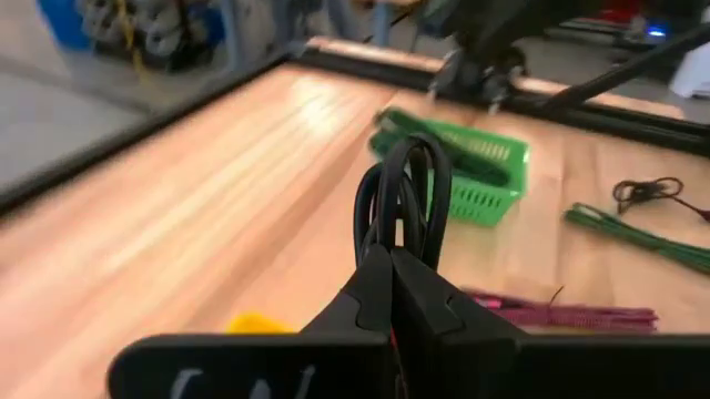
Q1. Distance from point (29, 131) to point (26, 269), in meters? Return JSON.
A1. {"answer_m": 2.436}

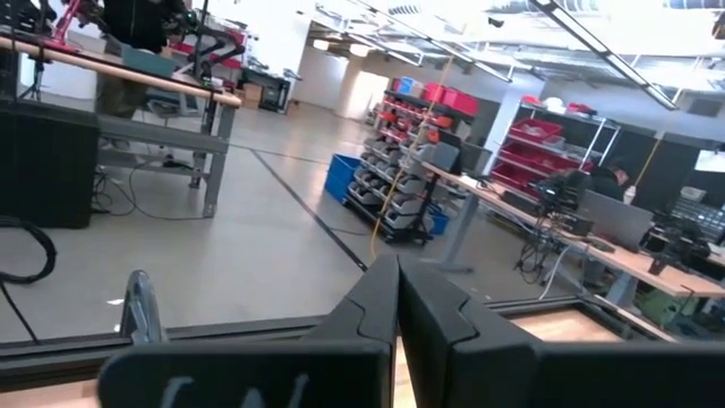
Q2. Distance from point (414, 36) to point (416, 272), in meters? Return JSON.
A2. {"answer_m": 5.591}

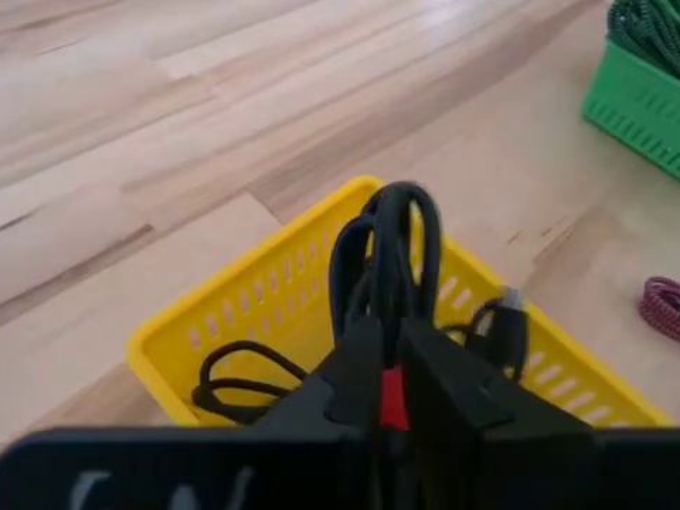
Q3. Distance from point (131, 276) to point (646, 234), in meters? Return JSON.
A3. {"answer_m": 0.292}

